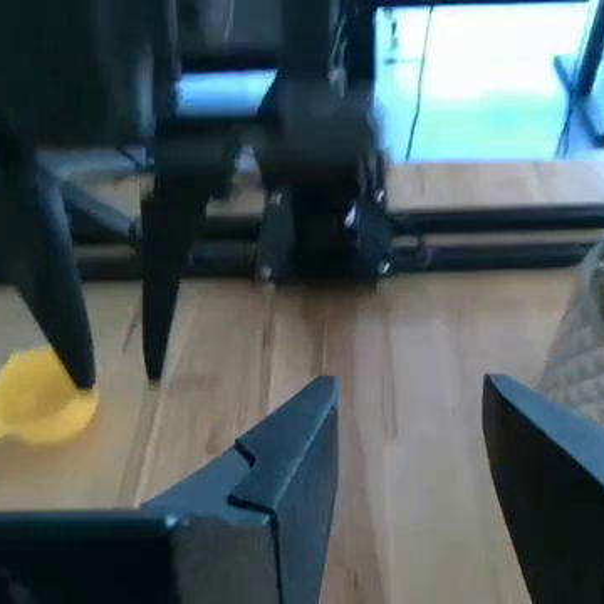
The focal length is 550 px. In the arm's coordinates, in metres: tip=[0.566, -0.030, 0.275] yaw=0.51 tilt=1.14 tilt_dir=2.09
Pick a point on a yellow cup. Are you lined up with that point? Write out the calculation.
Yellow cup: at (29, 408)
Where the gripper would land if lowered vertically: below the picture
Offset right in the picture ≈ -0.265 m
Offset up in the picture ≈ 0.165 m
Picture right, in the arm's axes = (cos(yaw), sin(yaw)) = (cos(0.51), sin(0.51)) = (0.873, 0.488)
Picture up, in the arm's axes = (-sin(yaw), cos(yaw)) = (-0.488, 0.873)
Move = offset right * picture right + offset up * picture up = -0.265 * (0.873, 0.488) + 0.165 * (-0.488, 0.873) = (-0.312, 0.015) m
Goal = tip + move = (0.566, -0.030) + (-0.312, 0.015) = (0.254, -0.015) m
Distance to move = sqrt((-0.312)^2 + 0.015^2) = 0.312 m
Lined up (within 0.02 m)? 0.312 >= 0.02, so no
